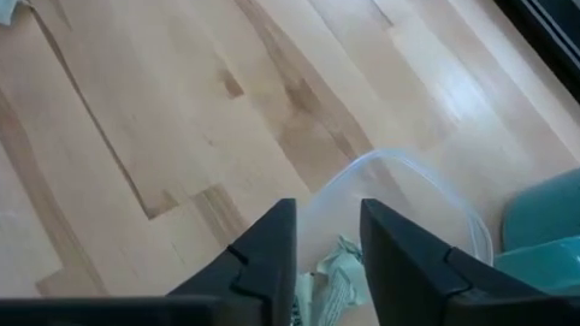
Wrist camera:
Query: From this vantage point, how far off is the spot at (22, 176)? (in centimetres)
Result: ~20.1 centimetres
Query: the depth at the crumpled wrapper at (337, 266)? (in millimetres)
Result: ~221 millimetres
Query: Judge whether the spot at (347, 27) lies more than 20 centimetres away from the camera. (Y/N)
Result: Y
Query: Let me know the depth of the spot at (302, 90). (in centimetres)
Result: ~26.6 centimetres
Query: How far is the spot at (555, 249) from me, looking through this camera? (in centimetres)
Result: ~19.2 centimetres
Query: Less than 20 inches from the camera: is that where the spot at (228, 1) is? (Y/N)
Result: Y
